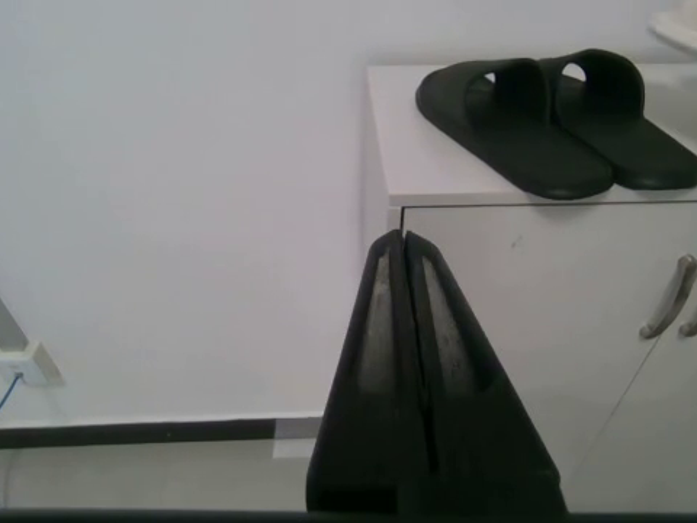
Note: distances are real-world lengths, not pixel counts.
Prompt: How far is the spot at pixel (183, 23) from the spot at pixel (180, 45)? Use a full sentence.
Response: The spot at pixel (180, 45) lies at a distance from the spot at pixel (183, 23) of about 2 cm.

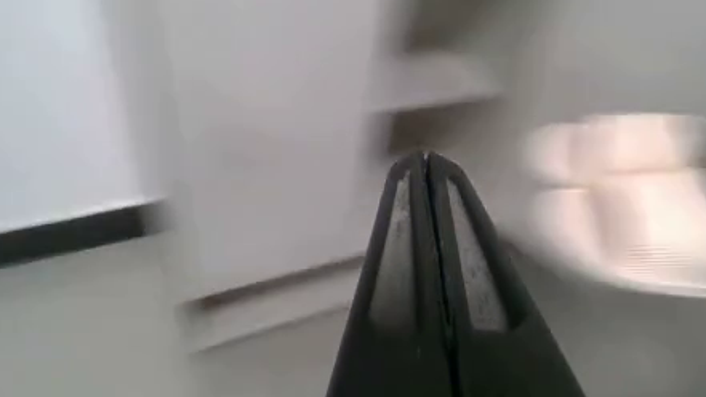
Prompt: How far is the spot at pixel (4, 72) from the spot at pixel (125, 216)? Use a full sentence.
Response: The spot at pixel (125, 216) lies at a distance from the spot at pixel (4, 72) of about 26 cm.

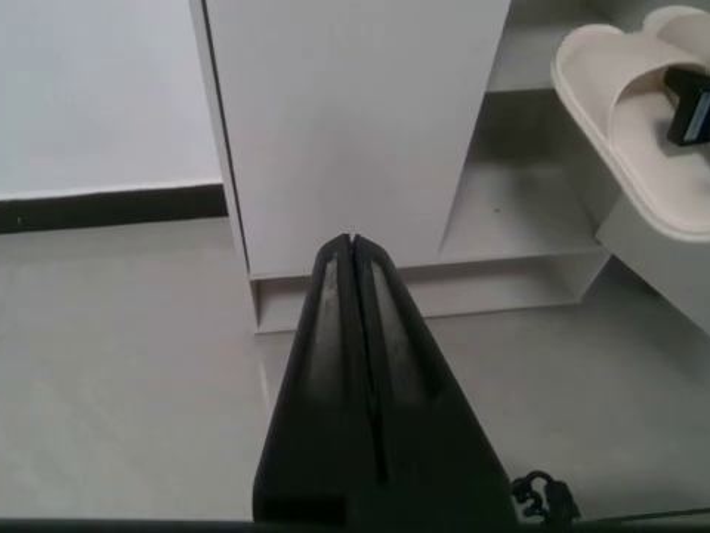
Prompt: How far is the spot at pixel (391, 212) from the spot at pixel (426, 147)? Use a full sentence.
Response: The spot at pixel (426, 147) lies at a distance from the spot at pixel (391, 212) of about 8 cm.

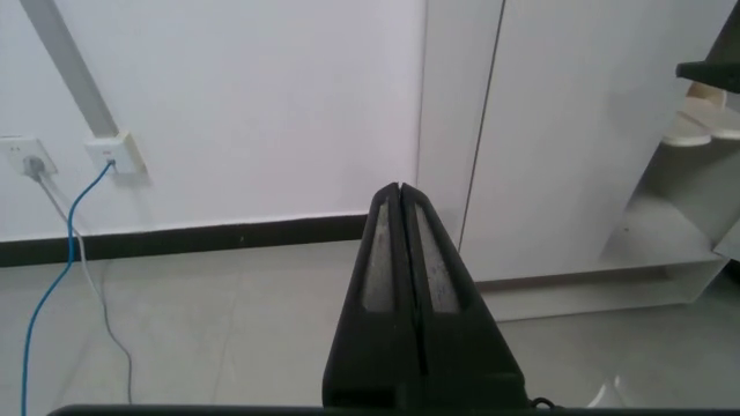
Prompt: How far is the spot at pixel (167, 234) from the spot at pixel (732, 292)? Use a full sentence.
Response: The spot at pixel (732, 292) lies at a distance from the spot at pixel (167, 234) of about 108 cm.

